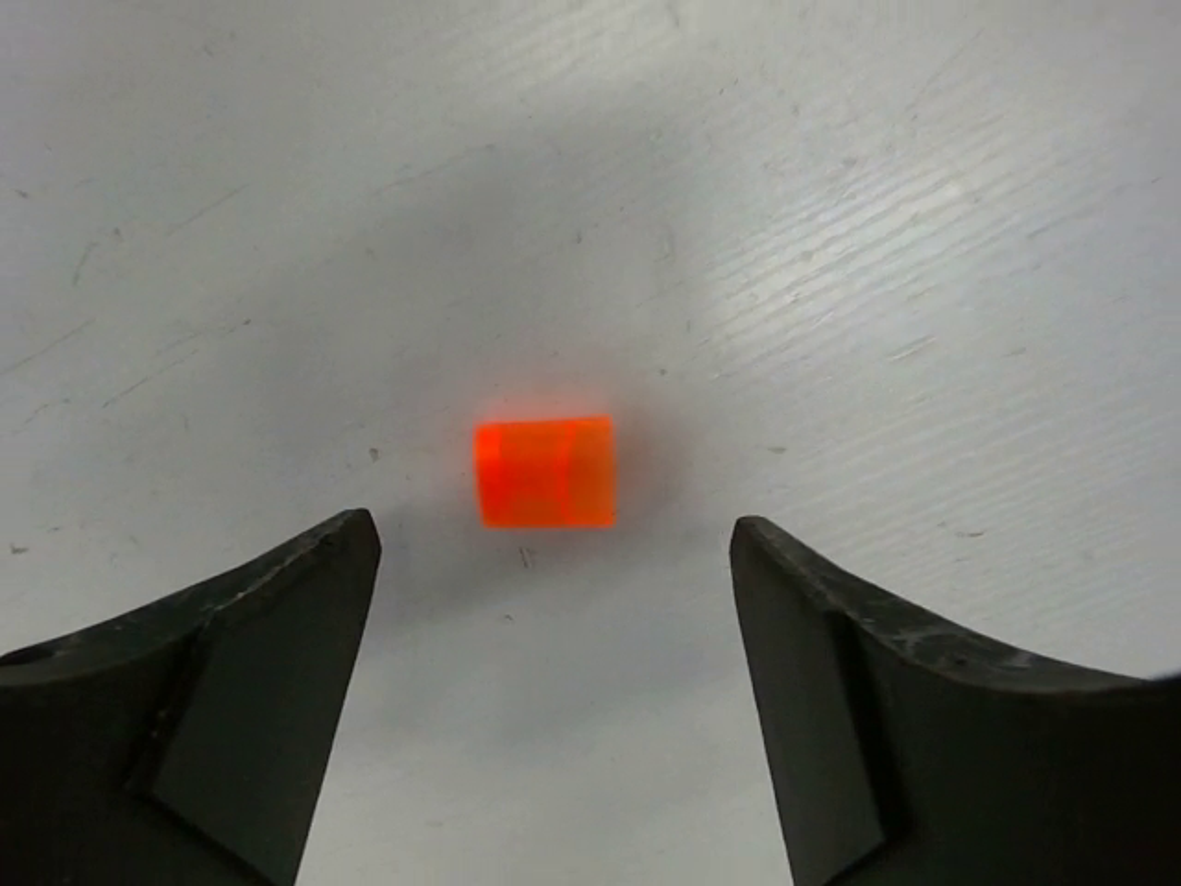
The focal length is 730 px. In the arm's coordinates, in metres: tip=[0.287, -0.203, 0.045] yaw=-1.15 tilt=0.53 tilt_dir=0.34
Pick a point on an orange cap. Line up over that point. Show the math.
Orange cap: pixel (543, 471)
Spot straight below the gripper: (550, 509)
Offset right in the image ≈ -0.002 m
Offset up in the image ≈ 0.008 m
Image right, in the arm's axes = (cos(yaw), sin(yaw)) = (cos(-1.15), sin(-1.15)) = (0.408, -0.913)
Image up, in the arm's axes = (-sin(yaw), cos(yaw)) = (0.913, 0.408)
Move = offset right · image right + offset up · image up = -0.002 · (0.408, -0.913) + 0.008 · (0.913, 0.408) = (0.006, 0.005) m
Goal = tip + move = (0.287, -0.203) + (0.006, 0.005) = (0.293, -0.198) m
Distance to move = √(0.006² + 0.005²) = 0.008 m
Lined up already (within 0.02 m)? 0.008 < 0.02, so yes
